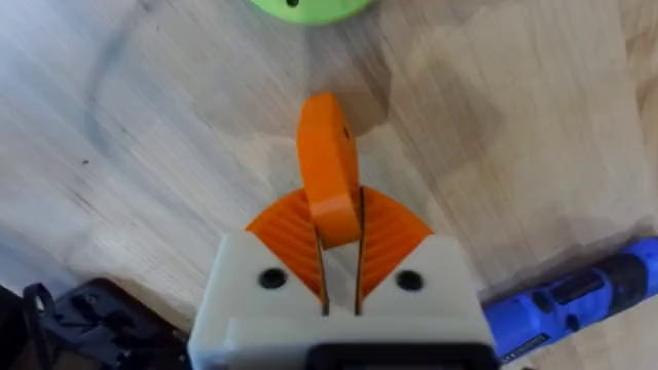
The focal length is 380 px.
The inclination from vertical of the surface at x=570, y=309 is 62 degrees.
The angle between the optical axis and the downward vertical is 33 degrees.
